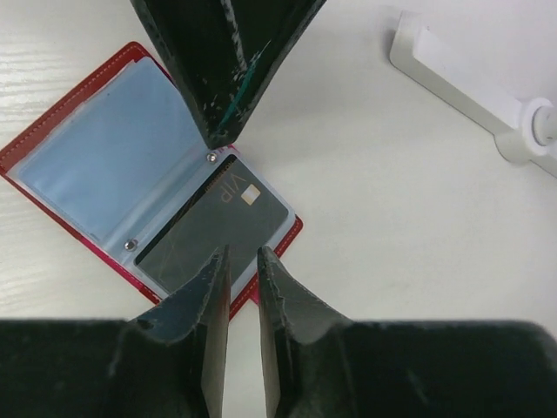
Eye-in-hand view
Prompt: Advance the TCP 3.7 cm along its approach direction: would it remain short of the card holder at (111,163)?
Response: yep

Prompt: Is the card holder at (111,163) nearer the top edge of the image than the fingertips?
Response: yep

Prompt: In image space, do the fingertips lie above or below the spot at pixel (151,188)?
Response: below

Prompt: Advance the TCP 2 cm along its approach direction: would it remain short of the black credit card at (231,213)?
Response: yep

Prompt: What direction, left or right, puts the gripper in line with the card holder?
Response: left

